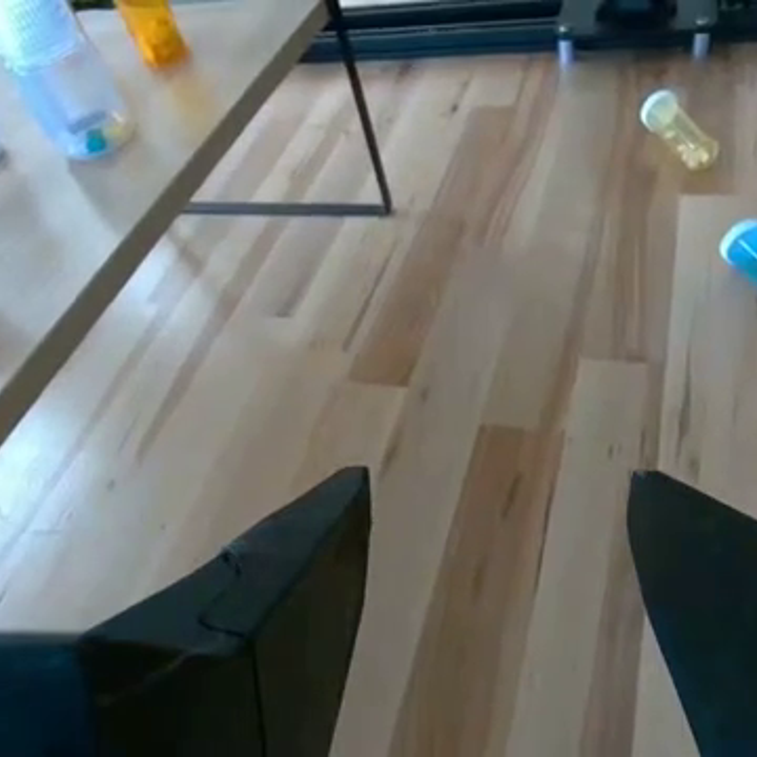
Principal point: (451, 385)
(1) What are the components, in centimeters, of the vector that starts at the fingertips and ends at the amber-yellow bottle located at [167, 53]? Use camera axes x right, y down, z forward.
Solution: [-15.4, -18.7, 23.3]
